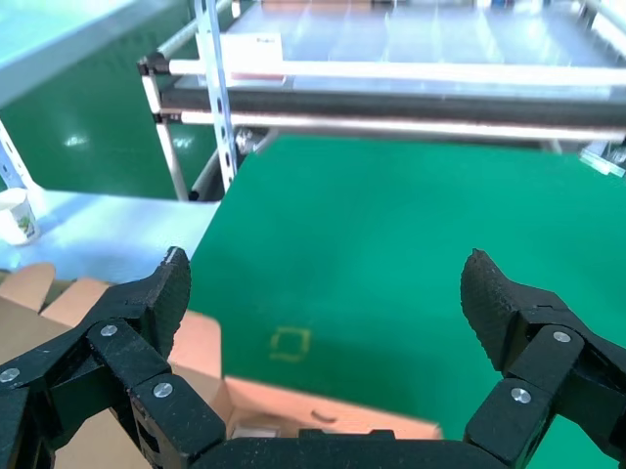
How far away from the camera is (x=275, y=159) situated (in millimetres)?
675

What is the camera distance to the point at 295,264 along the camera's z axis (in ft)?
1.646

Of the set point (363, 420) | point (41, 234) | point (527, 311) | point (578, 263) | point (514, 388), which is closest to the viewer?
point (514, 388)

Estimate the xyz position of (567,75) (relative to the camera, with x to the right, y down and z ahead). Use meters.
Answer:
(0.459, -0.287, 0.774)

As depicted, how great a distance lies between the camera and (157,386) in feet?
0.284

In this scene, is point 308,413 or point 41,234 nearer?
point 308,413

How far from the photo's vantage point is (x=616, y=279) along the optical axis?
46.9cm

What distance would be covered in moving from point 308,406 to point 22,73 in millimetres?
312

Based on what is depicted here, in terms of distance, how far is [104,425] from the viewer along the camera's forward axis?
0.965 ft

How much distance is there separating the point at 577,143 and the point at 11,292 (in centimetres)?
97.3

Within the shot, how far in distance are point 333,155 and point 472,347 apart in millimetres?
378

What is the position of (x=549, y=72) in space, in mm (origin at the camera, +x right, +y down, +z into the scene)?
(426, -292, 774)

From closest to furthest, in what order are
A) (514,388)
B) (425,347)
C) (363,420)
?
1. (514,388)
2. (363,420)
3. (425,347)

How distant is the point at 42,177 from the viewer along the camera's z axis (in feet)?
6.754

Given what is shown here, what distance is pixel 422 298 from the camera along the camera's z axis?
45.8cm

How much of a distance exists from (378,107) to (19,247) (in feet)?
2.403

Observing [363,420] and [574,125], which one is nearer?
[363,420]

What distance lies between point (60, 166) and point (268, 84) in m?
1.653

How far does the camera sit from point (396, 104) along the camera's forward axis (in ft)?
2.961

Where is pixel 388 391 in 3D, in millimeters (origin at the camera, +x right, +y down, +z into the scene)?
(67, 139, 376)

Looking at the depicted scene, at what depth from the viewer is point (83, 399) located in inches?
3.92

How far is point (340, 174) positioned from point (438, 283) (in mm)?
241
